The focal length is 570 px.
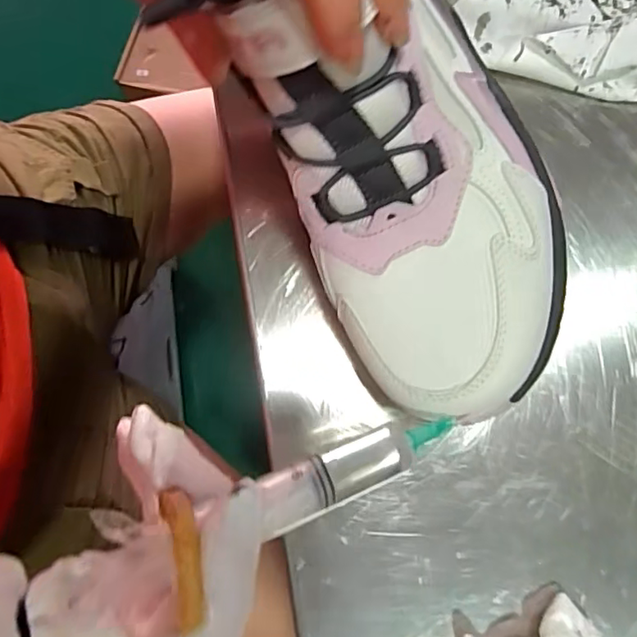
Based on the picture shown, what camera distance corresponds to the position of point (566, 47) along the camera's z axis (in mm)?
261

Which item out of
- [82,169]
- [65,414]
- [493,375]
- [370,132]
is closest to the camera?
[370,132]

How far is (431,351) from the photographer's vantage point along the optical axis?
20.6 centimetres

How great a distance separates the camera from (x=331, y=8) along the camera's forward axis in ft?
0.433

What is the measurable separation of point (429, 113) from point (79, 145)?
387 millimetres

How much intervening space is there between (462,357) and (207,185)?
0.422 meters

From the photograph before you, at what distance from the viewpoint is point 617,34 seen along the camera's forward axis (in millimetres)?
259

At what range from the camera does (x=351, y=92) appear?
0.168 meters

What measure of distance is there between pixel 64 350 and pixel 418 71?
30.6cm

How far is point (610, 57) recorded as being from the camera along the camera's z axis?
0.859 feet

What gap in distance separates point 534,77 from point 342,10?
0.188 metres

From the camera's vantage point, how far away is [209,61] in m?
0.167

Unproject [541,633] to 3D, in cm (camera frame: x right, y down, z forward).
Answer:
(8.9, 11.9, 24.6)

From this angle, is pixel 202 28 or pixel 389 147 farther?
pixel 389 147

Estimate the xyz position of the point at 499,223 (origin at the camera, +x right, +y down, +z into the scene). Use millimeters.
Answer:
(67, -36, 199)

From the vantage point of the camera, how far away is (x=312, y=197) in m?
0.203

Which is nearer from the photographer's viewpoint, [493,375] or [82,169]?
[493,375]

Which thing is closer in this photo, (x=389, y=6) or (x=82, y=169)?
(x=389, y=6)

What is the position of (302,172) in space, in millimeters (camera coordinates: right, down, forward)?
(-5, -55, 199)

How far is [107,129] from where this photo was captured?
1.626ft

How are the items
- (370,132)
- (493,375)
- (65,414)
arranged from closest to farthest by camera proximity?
(370,132)
(493,375)
(65,414)
